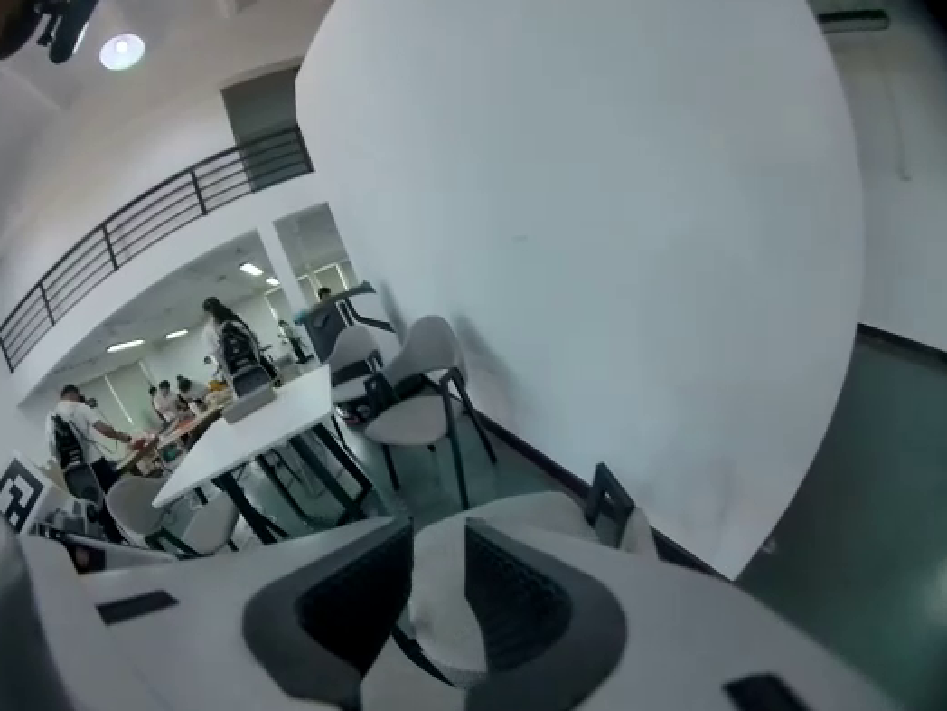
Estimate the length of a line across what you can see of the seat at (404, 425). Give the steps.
True size ≈ 47.3 cm
Opposite edges: (368, 438), (470, 404)
Apparent size = √((470 − 368)² + (438 − 404)²) = 108 px
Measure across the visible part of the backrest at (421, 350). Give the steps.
True size ≈ 26.2 cm
Opposite edges: (419, 320), (424, 372)
Apparent size = √((424 − 419)² + (372 − 320)²) = 52 px
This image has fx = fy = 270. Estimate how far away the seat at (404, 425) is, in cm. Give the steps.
Distance = focal length × true size ÷ apparent size = 270 × 47.3 ÷ 108 = 118.2 cm
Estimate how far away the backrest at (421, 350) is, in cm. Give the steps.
Distance = focal length × true size ÷ apparent size = 270 × 26.2 ÷ 52 = 136.0 cm
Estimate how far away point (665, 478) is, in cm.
62.1
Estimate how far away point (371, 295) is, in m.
2.201
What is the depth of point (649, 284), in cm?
47.6
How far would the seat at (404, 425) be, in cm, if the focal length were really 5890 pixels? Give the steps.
Distance = focal length × true size ÷ apparent size = 5890 × 47.3 ÷ 108 = 2579.6 cm
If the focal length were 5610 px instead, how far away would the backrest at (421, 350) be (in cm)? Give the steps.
Distance = focal length × true size ÷ apparent size = 5610 × 26.2 ÷ 52 = 2826.6 cm
